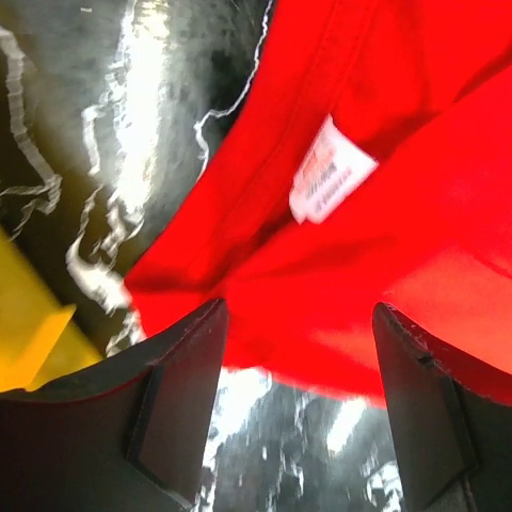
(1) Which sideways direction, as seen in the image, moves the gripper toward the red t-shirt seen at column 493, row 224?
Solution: Right
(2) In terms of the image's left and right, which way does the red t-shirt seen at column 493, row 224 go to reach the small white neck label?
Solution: Left
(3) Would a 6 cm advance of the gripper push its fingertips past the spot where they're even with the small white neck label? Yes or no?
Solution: Yes
